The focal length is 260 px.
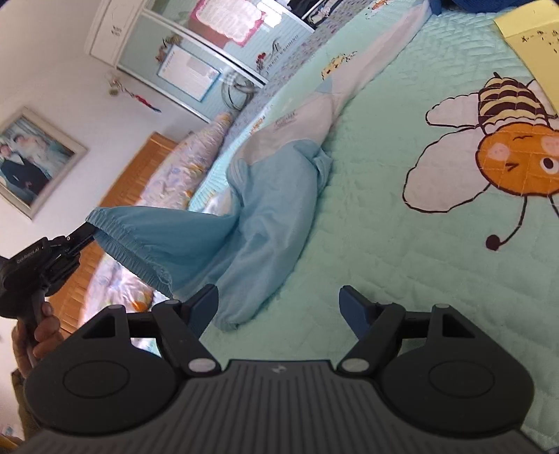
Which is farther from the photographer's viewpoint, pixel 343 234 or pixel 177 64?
pixel 177 64

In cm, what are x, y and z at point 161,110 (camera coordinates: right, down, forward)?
(-121.9, -118.5, 229.5)

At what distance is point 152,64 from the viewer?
84.99 inches

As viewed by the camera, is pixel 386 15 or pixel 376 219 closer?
pixel 376 219

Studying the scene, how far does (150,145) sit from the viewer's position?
1861 mm

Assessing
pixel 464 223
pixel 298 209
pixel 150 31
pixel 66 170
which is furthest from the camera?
pixel 150 31

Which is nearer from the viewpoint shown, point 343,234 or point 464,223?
point 464,223

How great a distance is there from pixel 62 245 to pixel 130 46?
2.971m

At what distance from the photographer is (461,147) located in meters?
0.135

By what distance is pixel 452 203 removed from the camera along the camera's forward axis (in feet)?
0.420

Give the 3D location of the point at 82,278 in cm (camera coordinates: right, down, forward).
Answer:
(-109.4, 29.3, 112.3)

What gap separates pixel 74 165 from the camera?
4.832ft

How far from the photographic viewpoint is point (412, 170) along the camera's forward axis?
16.9cm

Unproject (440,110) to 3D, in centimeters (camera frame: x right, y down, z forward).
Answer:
(12.9, -9.3, 16.6)

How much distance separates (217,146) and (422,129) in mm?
1477

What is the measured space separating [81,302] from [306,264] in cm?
142.9

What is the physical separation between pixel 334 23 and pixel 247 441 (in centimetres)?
128.6

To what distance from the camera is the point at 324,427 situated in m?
0.038

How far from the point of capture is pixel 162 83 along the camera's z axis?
2349 mm

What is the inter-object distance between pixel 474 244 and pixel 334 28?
1072mm

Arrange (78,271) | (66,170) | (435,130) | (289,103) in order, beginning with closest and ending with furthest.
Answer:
(435,130) → (289,103) → (78,271) → (66,170)

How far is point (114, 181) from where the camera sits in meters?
1.657

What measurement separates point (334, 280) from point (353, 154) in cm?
13.2
